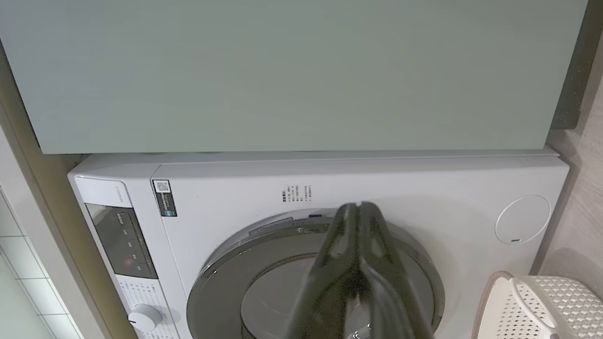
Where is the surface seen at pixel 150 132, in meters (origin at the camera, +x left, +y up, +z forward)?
(0.222, 0.053, 0.548)

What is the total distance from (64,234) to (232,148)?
32.2 cm

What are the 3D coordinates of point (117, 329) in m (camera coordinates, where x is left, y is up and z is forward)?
(0.373, -0.328, 0.731)

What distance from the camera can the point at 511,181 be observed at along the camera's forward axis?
56.5 cm

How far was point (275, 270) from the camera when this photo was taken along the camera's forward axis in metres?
0.641

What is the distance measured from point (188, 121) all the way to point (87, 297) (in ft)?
1.298

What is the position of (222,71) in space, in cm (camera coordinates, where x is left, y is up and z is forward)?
(10.9, 13.8, 50.9)

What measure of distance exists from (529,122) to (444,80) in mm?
179

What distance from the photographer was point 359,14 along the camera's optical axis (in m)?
0.474

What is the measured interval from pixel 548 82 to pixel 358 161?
0.338 m

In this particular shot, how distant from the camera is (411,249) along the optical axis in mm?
573

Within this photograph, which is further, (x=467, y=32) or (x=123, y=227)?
(x=123, y=227)

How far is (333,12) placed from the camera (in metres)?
0.475

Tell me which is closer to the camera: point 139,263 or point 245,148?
point 245,148

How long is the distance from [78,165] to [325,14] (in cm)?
46.3

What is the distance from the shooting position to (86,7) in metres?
0.476

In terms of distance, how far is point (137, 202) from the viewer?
0.590 metres

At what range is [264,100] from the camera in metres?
0.526

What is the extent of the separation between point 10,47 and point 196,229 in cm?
35.1

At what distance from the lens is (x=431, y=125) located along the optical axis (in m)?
0.536

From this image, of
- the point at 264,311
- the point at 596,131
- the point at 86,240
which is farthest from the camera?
the point at 264,311

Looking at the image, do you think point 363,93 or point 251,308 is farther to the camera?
point 251,308

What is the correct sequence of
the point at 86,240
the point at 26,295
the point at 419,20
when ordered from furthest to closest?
1. the point at 26,295
2. the point at 86,240
3. the point at 419,20
